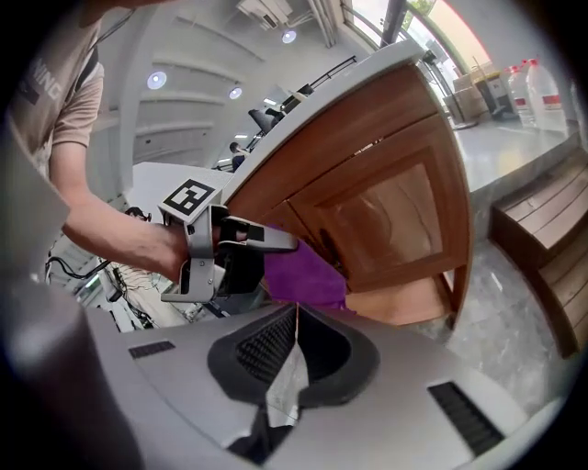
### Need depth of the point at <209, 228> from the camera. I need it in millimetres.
133

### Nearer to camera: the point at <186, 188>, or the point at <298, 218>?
point at <186, 188>

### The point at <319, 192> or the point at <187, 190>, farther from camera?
point at <319, 192>

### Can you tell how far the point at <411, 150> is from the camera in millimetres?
138

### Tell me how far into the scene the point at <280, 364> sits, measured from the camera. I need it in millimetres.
85

